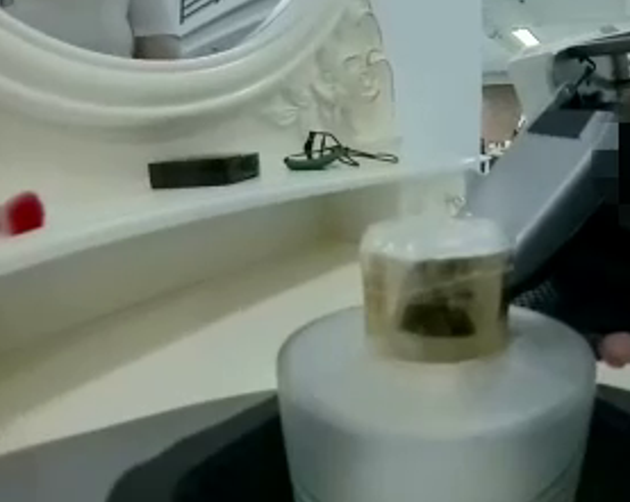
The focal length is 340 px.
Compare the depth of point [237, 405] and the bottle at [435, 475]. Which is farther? point [237, 405]
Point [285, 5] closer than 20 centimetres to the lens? no
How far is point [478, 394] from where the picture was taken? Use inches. approximately 2.5 inches
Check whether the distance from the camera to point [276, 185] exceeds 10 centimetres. yes
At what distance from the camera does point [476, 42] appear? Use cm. approximately 69.1 centimetres
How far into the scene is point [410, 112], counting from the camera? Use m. approximately 0.513 metres
